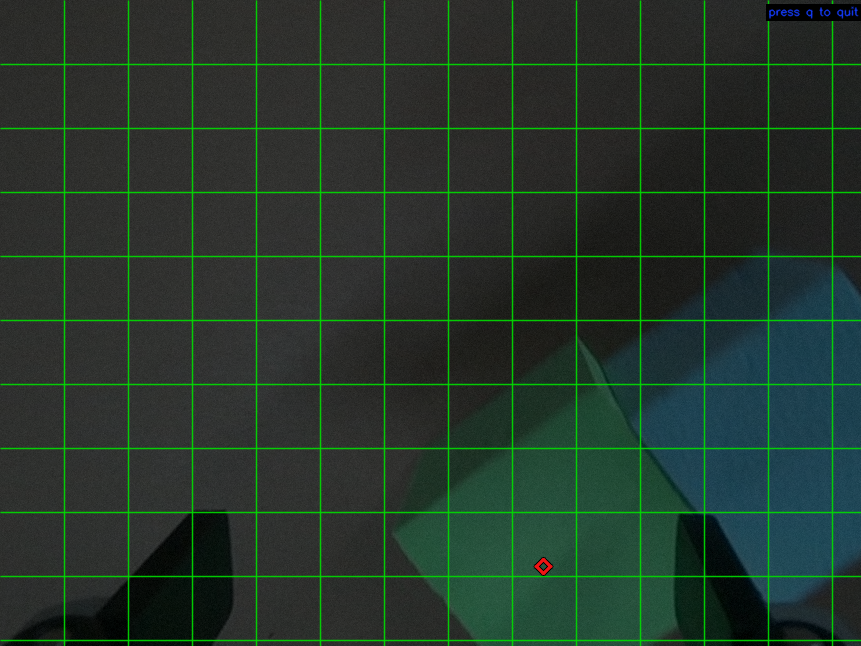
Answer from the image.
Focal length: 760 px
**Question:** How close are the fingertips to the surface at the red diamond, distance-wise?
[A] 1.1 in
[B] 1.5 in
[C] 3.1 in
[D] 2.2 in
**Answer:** A

